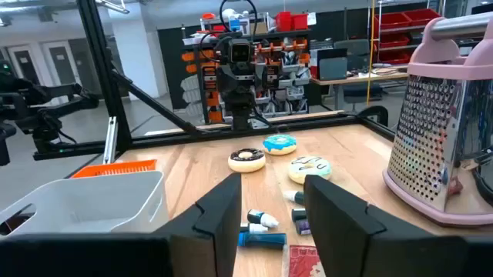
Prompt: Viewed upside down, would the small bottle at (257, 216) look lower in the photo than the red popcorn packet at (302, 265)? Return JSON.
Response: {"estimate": "yes"}

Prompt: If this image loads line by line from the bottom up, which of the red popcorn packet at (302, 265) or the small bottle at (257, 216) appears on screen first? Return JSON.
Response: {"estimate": "the red popcorn packet"}

